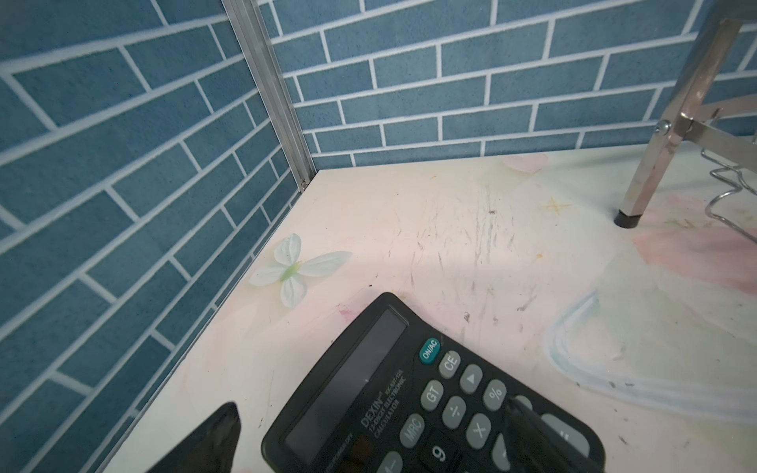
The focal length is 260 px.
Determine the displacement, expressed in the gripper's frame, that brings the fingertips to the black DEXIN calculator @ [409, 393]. Right 2.6 centimeters / down 5.3 centimeters / forward 4.8 centimeters
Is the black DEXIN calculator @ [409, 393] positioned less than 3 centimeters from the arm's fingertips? No
